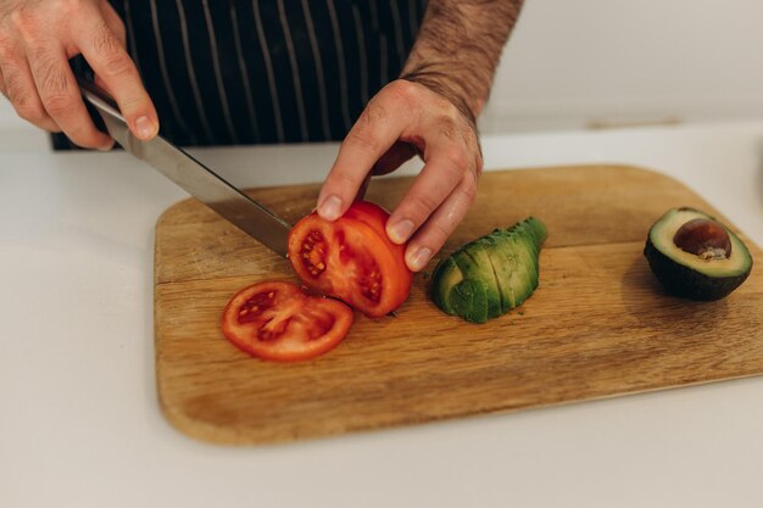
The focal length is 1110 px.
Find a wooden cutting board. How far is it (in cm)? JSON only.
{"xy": [433, 346], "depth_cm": 65.7}
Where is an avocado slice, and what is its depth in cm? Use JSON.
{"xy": [490, 273], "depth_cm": 67.4}
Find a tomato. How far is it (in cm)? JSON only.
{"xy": [284, 322], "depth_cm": 65.7}
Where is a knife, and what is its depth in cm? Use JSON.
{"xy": [191, 177], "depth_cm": 69.8}
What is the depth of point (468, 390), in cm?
63.0
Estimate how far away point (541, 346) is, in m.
0.665
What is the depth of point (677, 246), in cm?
71.6
